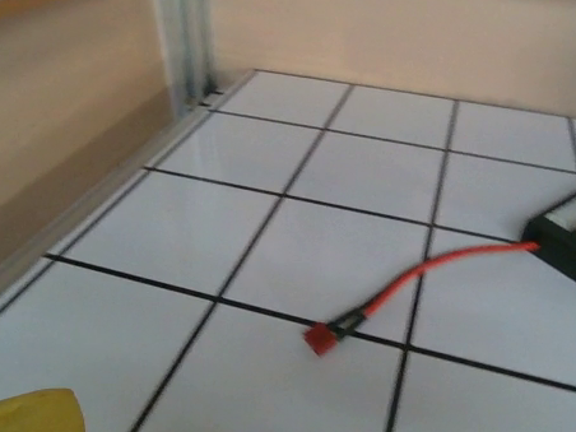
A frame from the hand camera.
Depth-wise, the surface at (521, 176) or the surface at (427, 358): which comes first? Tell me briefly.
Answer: The surface at (427, 358), I think.
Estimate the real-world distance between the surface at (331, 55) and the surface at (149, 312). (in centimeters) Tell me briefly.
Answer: About 32.2 cm apart.
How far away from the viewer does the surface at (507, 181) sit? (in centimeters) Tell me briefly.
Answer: Depth: 35.3 cm.
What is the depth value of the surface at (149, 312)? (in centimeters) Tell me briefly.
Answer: Depth: 26.1 cm.
